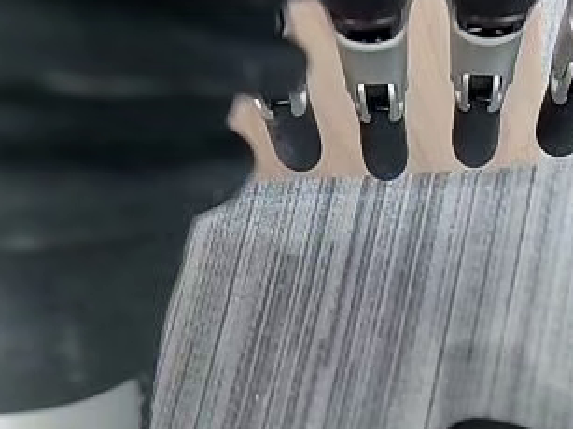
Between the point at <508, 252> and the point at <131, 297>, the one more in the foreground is the point at <131, 297>.
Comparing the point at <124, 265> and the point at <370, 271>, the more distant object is the point at <370, 271>.
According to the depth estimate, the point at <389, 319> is 62.3 cm from the camera.
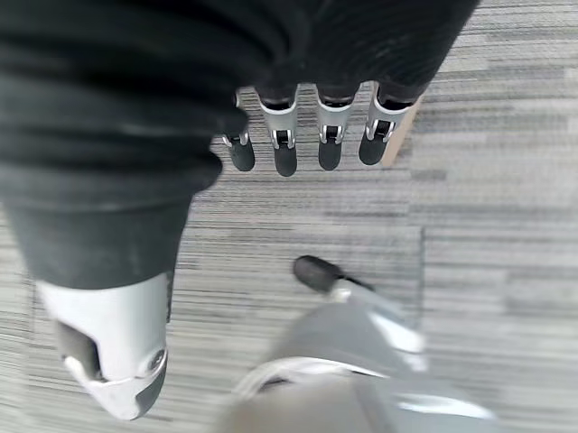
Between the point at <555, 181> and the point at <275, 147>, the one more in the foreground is the point at <275, 147>.
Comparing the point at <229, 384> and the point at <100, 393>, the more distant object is the point at <229, 384>.
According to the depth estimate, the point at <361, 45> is 7.0 cm from the camera.
